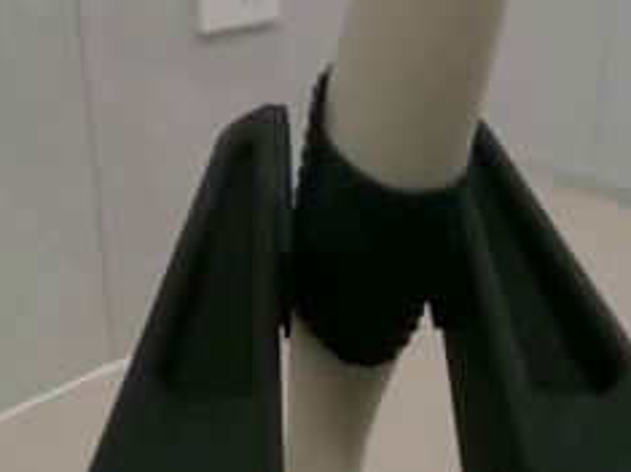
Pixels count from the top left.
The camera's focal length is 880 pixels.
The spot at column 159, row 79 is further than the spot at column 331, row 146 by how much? 62cm.
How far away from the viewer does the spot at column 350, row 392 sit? 11cm.
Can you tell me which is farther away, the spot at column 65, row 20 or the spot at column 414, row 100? The spot at column 65, row 20.
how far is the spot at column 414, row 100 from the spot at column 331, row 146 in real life 1cm.
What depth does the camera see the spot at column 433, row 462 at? 68cm.
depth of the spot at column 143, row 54 70cm.
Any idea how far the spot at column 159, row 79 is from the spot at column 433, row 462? 37cm.
